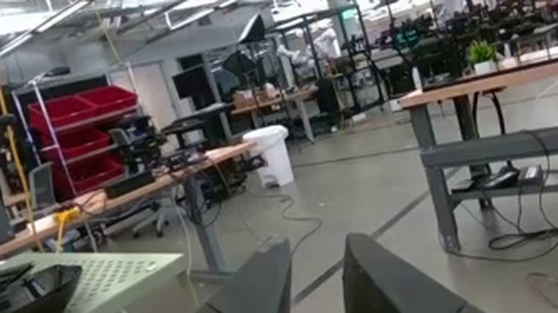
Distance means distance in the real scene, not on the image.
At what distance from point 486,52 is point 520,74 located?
0.272 metres

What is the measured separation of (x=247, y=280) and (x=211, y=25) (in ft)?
17.198

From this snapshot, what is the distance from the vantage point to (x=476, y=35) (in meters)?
2.447

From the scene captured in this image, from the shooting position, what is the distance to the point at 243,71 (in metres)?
5.114

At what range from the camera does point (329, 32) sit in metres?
5.198

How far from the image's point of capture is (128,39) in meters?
4.896

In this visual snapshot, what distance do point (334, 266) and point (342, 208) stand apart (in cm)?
107.9

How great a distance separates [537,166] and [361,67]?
8.258 feet

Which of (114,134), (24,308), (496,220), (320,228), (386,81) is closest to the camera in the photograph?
(24,308)

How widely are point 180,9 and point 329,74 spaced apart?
151.6 cm

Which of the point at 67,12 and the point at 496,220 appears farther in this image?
the point at 67,12

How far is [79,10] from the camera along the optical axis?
471.9 centimetres

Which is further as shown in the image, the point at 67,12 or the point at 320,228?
the point at 67,12

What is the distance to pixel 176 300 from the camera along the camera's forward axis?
3073mm

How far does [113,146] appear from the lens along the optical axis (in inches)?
177.55

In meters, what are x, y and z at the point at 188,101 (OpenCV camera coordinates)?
(-0.833, -0.504, 4.941)

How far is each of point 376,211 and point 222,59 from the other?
85.29 inches

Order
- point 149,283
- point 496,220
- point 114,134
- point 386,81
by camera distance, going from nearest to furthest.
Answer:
point 149,283 < point 496,220 < point 114,134 < point 386,81

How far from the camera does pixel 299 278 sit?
3.018m

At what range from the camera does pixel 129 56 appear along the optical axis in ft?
16.072

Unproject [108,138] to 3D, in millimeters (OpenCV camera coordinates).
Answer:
(-1483, -159, 4638)

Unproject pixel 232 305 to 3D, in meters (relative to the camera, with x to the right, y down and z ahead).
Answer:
(-0.006, 0.020, 0.073)

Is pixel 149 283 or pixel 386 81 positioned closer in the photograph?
pixel 149 283
